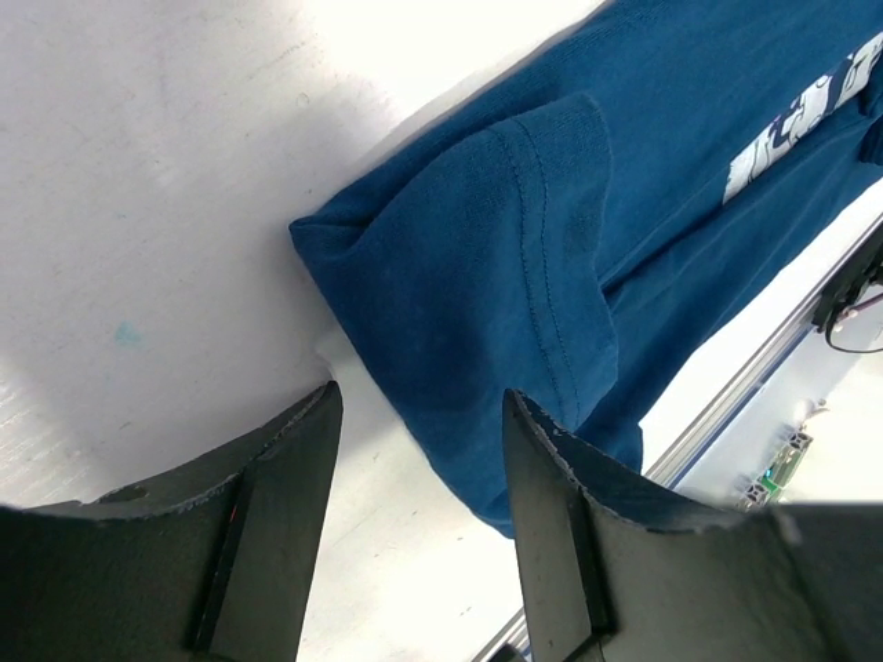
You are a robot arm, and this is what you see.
Prompt: Please estimate how far the blue cloth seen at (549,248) lies ahead of the gripper tips along its pointing axis.
Options: 4.4 cm | 3.0 cm | 6.5 cm
Response: 3.0 cm

Prompt: The blue cloth, left of the hand or right of it?
Options: left | right
Response: right

